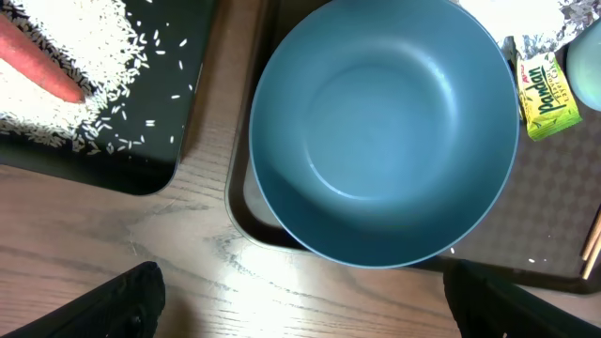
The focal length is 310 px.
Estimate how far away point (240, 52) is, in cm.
24.5
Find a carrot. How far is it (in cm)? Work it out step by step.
Position in the image: (22, 54)
Edge pixels: (25, 76), (44, 54)
Size in pixels = √((44 − 25)² + (76 − 54)²) = 29 px
Real size ≈ 2.0 cm
Depth = focal length × real size / size in pixels = 310 × 2.0 / 29 = 21.4 cm
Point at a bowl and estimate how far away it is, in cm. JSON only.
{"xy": [385, 118], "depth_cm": 26.3}
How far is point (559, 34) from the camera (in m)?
0.251
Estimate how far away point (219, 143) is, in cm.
25.7
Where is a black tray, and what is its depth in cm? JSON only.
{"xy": [535, 226], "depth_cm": 30.2}
